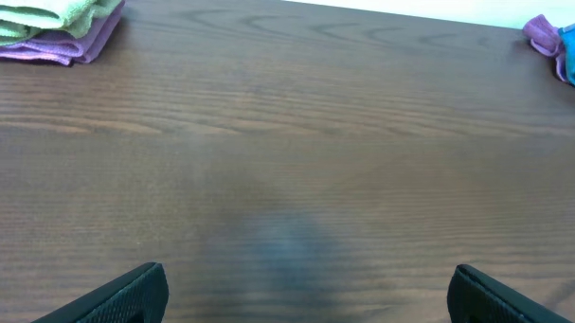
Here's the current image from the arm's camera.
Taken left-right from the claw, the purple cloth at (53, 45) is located 257 mm to the left.
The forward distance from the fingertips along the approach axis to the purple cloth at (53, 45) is 262 mm.
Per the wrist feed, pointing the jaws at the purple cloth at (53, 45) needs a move up.
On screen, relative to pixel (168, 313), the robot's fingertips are higher.
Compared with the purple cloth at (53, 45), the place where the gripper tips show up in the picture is lower.
